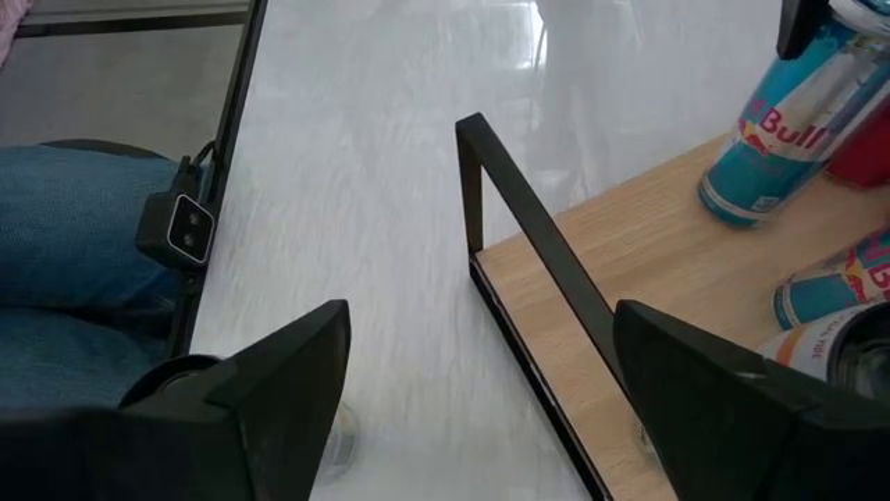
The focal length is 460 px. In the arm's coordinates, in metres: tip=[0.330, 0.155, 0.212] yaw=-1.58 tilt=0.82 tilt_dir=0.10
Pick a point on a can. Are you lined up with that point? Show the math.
Can: at (844, 283)
Where the gripper would land if lowered vertically: (497, 420)
Gap right in the image ~ 0.174 m
Gap up in the image ~ 0.052 m
Image right, in the arm's axes = (cos(yaw), sin(yaw)) = (cos(-1.58), sin(-1.58)) = (-0.009, -1.000)
Image up, in the arm's axes = (-sin(yaw), cos(yaw)) = (1.000, -0.009)
Move = gap right * image right + gap up * image up = 0.174 * (-0.009, -1.000) + 0.052 * (1.000, -0.009) = (0.050, -0.174) m
Goal = tip + move = (0.330, 0.155) + (0.050, -0.174) = (0.380, -0.019) m
Distance to move = sqrt(0.050**2 + (-0.174)**2) = 0.181 m
Lined up (within 0.02 m)? 0.181 >= 0.02, so no
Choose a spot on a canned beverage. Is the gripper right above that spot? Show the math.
Canned beverage: at (816, 89)
Where the gripper would land if lowered vertically: (497, 420)
Gap right in the image ~ 0.157 m
Gap up in the image ~ 0.127 m
Image right, in the arm's axes = (cos(yaw), sin(yaw)) = (cos(-1.58), sin(-1.58)) = (-0.009, -1.000)
Image up, in the arm's axes = (-sin(yaw), cos(yaw)) = (1.000, -0.009)
Move = gap right * image right + gap up * image up = 0.157 * (-0.009, -1.000) + 0.127 * (1.000, -0.009) = (0.126, -0.158) m
Goal = tip + move = (0.330, 0.155) + (0.126, -0.158) = (0.456, -0.003) m
Distance to move = sqrt(0.126**2 + (-0.158)**2) = 0.202 m
Lined up (within 0.02 m)? 0.202 >= 0.02, so no
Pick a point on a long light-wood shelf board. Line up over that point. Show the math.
Long light-wood shelf board: at (662, 256)
Where the gripper would land if lowered vertically: (497, 420)
Gap right in the image ~ 0.109 m
Gap up in the image ~ 0.090 m
Image right, in the arm's axes = (cos(yaw), sin(yaw)) = (cos(-1.58), sin(-1.58)) = (-0.009, -1.000)
Image up, in the arm's axes = (-sin(yaw), cos(yaw)) = (1.000, -0.009)
Move = gap right * image right + gap up * image up = 0.109 * (-0.009, -1.000) + 0.090 * (1.000, -0.009) = (0.089, -0.110) m
Goal = tip + move = (0.330, 0.155) + (0.089, -0.110) = (0.419, 0.045) m
Distance to move = sqrt(0.089**2 + (-0.110)**2) = 0.141 m
Lined up before the move (within 0.02 m)? 0.141 >= 0.02, so no
